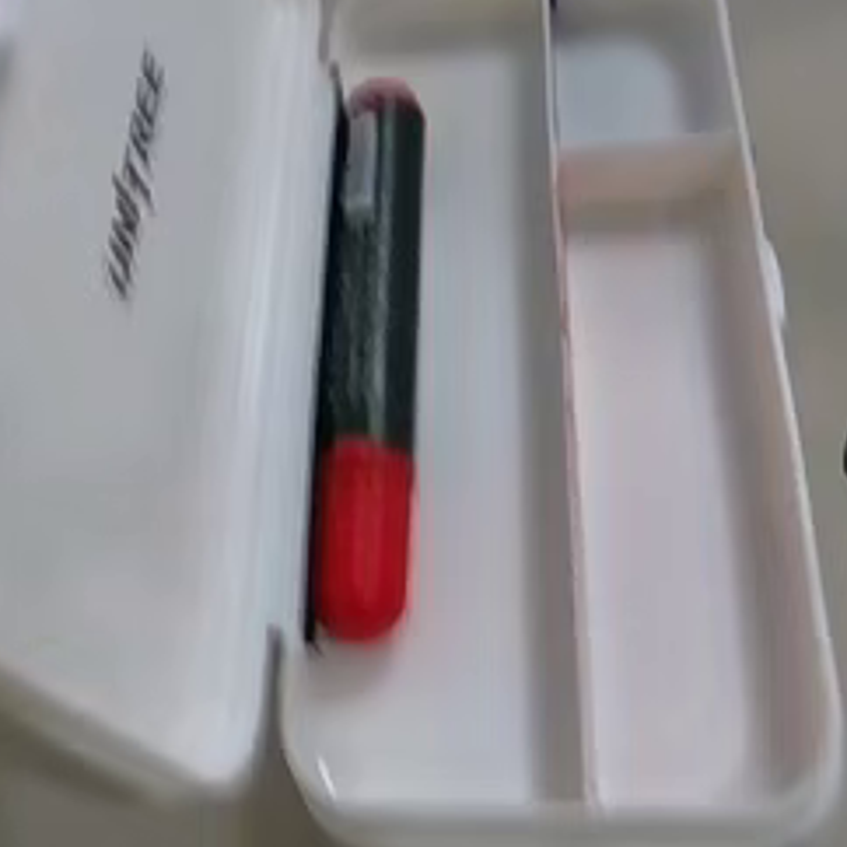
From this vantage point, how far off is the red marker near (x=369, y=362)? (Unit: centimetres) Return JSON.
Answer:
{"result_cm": 24.3}
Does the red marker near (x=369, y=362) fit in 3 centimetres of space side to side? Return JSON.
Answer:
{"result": true}
